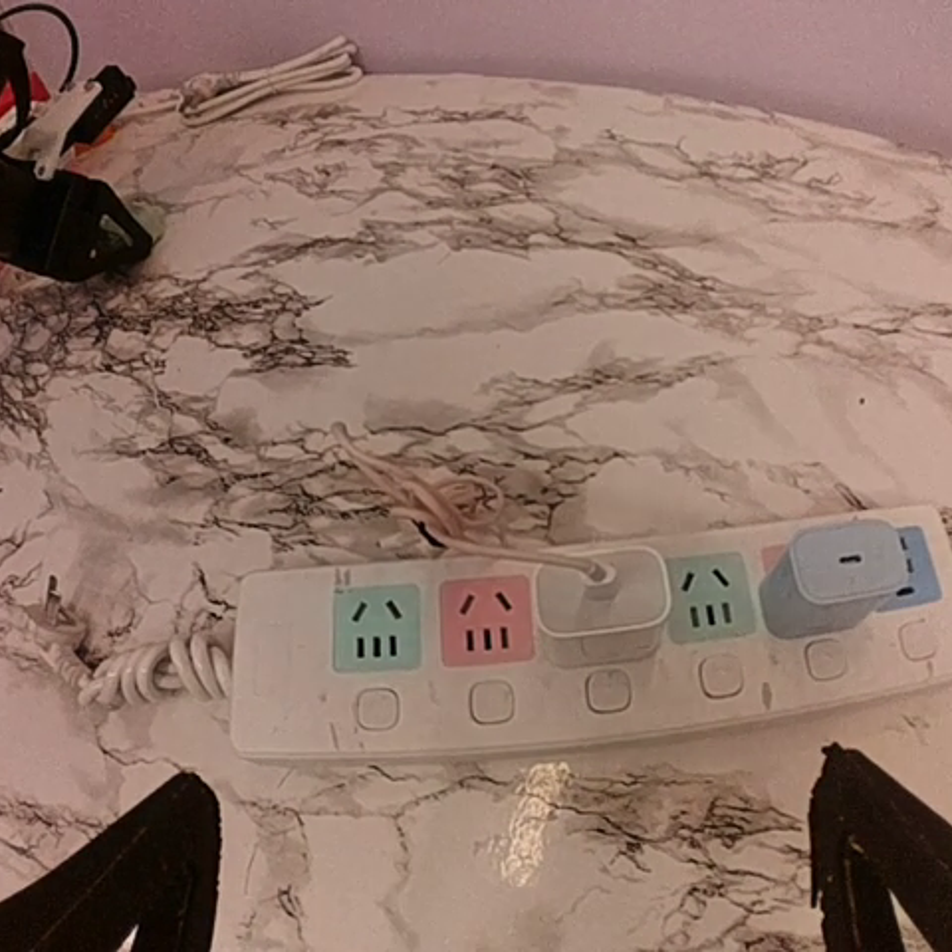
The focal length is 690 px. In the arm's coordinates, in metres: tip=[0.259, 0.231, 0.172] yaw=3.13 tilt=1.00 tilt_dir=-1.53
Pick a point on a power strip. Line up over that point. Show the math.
Power strip: at (393, 659)
Going straight down, the gripper lands at: (541, 833)
Error right in the picture: about -0.052 m
Error up in the picture: about 0.063 m
Picture right, in the arm's axes = (cos(yaw), sin(yaw)) = (cos(3.13), sin(3.13)) = (-1.000, 0.012)
Picture up, in the arm's axes = (-sin(yaw), cos(yaw)) = (-0.012, -1.000)
Move = error right * picture right + error up * picture up = -0.052 * (-1.000, 0.012) + 0.063 * (-0.012, -1.000) = (0.051, -0.064) m
Target = tip + move = (0.259, 0.231) + (0.051, -0.064) = (0.310, 0.167) m
Distance to move = sqrt(0.051^2 + (-0.064)^2) = 0.082 m
Already lined up (within 0.02 m)? 0.082 >= 0.02, so no
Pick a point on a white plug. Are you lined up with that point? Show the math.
White plug: at (609, 619)
Going straight down, the gripper lands at: (541, 833)
Error right in the picture: about 0.025 m
Error up in the picture: about 0.062 m
Picture right, in the arm's axes = (cos(yaw), sin(yaw)) = (cos(3.13), sin(3.13)) = (-1.000, 0.012)
Picture up, in the arm's axes = (-sin(yaw), cos(yaw)) = (-0.012, -1.000)
Move = error right * picture right + error up * picture up = 0.025 * (-1.000, 0.012) + 0.062 * (-0.012, -1.000) = (-0.026, -0.062) m
Target = tip + move = (0.259, 0.231) + (-0.026, -0.062) = (0.233, 0.169) m
Distance to move = sqrt((-0.026)^2 + (-0.062)^2) = 0.067 m
Lined up (within 0.02 m)? 0.067 >= 0.02, so no
